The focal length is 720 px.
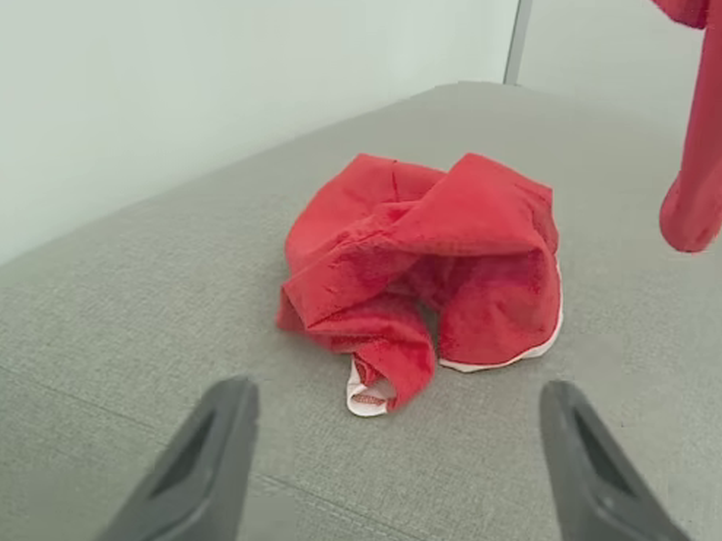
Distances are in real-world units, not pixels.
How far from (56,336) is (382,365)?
8.20 inches

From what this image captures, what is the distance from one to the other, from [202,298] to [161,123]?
316 mm

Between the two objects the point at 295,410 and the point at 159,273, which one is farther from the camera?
the point at 159,273

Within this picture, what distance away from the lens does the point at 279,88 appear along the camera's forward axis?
89.9cm

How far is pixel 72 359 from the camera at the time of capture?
1.420ft

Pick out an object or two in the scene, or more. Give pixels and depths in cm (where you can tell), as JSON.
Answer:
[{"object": "grey sofa cushion", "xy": [139, 301], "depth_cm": 47.3}, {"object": "crumpled red garment", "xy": [425, 267]}]

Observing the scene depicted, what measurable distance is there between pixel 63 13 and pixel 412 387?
1.398 ft

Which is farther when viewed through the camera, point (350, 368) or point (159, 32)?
point (159, 32)

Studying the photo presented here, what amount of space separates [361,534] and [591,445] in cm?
27.5

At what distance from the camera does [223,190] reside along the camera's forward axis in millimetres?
659

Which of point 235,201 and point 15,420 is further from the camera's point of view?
point 235,201

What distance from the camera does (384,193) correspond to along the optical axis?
47.3 centimetres

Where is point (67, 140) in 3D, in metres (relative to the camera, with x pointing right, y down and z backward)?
(-0.251, -0.109, -0.638)

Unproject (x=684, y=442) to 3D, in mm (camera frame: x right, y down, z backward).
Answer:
(201, 106, -416)

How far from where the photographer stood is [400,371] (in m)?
0.407

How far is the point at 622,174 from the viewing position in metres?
0.851

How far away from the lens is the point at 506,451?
0.384 m

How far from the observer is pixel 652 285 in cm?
57.5
